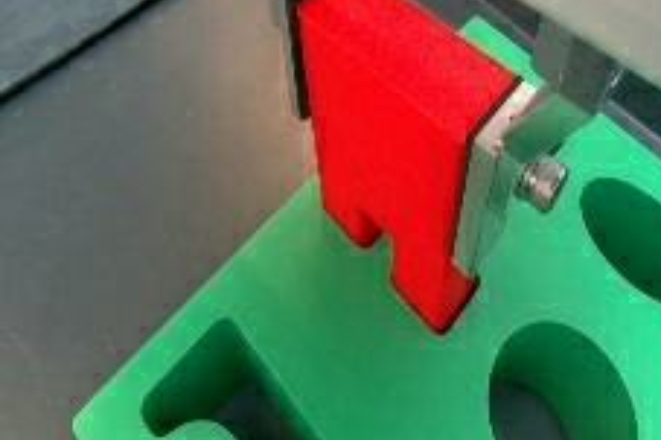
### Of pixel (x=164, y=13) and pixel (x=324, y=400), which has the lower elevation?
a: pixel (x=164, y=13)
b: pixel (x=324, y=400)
a

